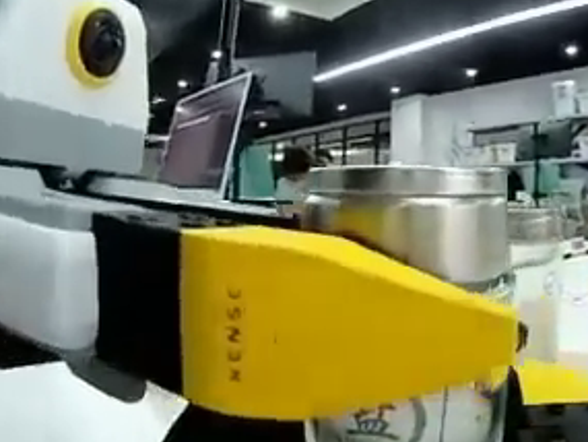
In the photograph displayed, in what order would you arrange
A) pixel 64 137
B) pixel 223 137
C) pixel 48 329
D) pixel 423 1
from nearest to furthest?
pixel 48 329 → pixel 64 137 → pixel 223 137 → pixel 423 1

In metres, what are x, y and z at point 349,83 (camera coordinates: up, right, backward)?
(1.851, 0.718, -5.649)

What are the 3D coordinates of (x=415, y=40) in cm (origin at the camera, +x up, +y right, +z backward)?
(213.8, 138.3, -468.1)

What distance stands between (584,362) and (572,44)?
572.9 cm

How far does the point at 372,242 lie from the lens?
0.074m

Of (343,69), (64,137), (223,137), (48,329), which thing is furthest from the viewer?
(343,69)

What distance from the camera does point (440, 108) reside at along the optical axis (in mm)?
5394

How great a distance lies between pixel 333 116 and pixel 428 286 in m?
6.068

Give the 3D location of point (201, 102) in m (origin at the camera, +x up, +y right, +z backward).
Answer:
(0.253, -0.213, -0.926)

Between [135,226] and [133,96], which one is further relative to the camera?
[133,96]

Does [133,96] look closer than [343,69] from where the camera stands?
Yes

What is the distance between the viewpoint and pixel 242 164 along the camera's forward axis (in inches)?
80.76

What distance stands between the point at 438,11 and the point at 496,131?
1.899m

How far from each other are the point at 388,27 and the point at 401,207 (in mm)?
4965

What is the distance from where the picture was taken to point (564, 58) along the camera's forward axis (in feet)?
14.574

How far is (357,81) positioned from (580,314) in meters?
5.618

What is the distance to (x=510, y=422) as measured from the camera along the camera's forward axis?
0.271 ft

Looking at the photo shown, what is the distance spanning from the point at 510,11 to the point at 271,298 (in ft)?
15.679

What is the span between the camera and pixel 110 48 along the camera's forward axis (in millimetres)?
124

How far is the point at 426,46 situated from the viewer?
14.522 ft

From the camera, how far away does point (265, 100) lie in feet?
6.798

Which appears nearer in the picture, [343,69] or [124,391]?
[124,391]

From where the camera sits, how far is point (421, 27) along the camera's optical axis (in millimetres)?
4383
